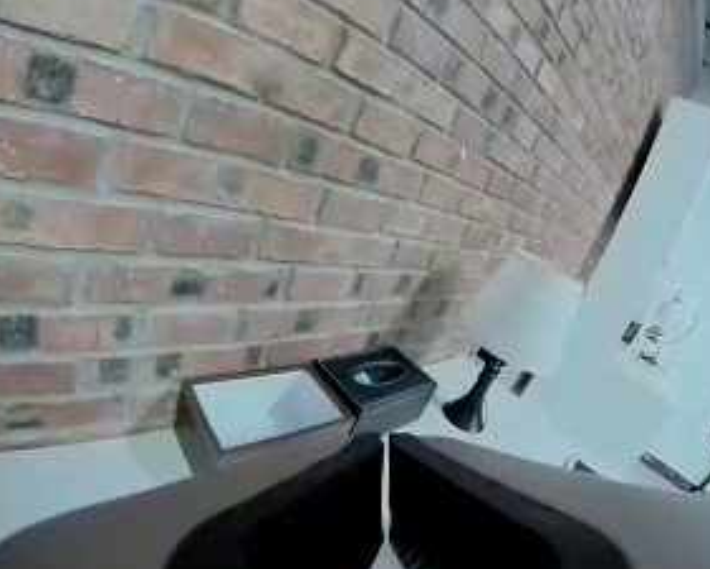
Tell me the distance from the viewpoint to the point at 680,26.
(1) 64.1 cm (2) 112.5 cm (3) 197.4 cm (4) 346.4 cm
(2)

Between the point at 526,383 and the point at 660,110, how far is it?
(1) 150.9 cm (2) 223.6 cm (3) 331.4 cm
(1)

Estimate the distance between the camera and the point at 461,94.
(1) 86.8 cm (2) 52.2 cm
(2)

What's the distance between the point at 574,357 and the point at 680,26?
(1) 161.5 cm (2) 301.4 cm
(1)

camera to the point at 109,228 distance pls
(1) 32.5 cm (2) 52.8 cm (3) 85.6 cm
(1)

